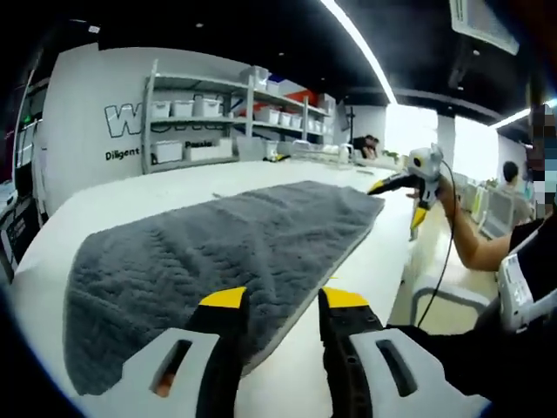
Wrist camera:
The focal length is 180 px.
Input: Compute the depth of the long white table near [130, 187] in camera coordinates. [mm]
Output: About 566 millimetres.
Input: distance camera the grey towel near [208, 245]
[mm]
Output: About 238 millimetres.
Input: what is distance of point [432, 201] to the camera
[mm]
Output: About 291 millimetres.
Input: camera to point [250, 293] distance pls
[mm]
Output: About 162 millimetres.
